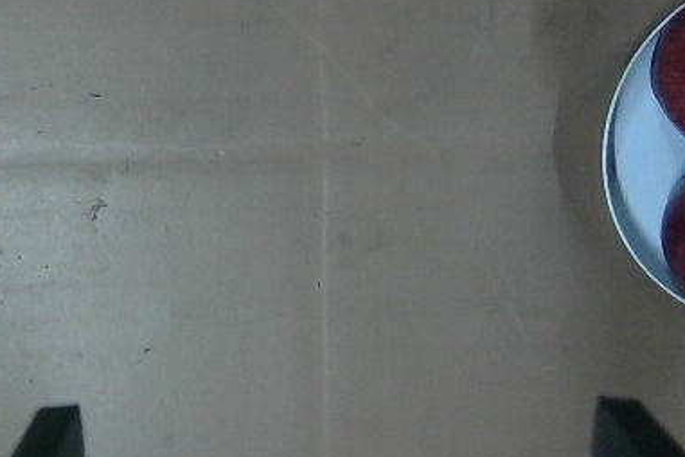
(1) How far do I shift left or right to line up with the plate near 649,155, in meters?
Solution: right by 0.18 meters
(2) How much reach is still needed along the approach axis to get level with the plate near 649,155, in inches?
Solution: 11 inches
